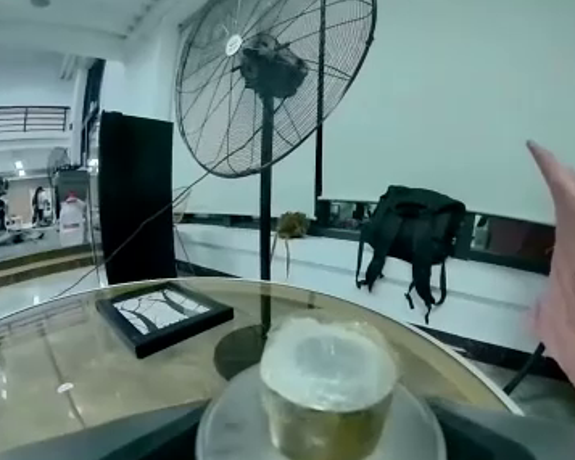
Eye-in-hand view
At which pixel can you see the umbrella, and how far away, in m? No umbrella in view
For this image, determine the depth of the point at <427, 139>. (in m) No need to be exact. 1.09 metres
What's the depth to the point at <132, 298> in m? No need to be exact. 0.28 metres
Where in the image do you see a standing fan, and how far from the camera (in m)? <276, 65>, 0.73 metres
